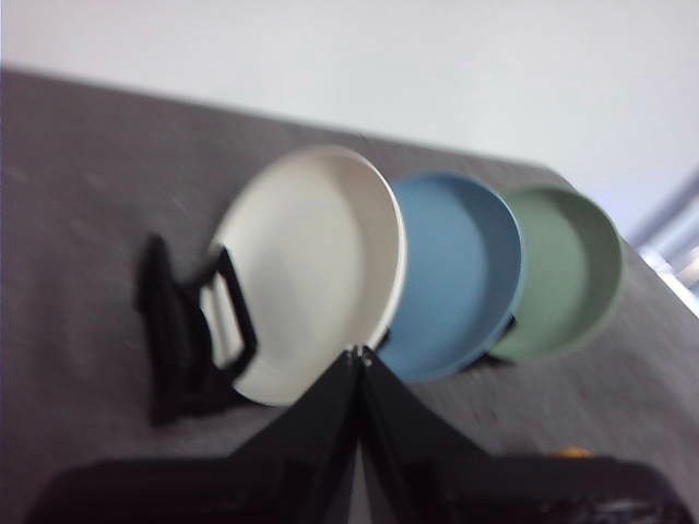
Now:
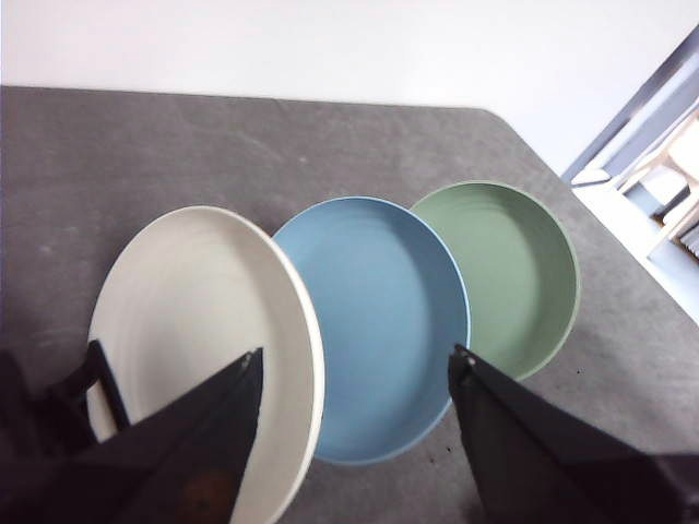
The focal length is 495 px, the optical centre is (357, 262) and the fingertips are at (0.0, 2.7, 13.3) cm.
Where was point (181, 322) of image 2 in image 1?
[289, 244]
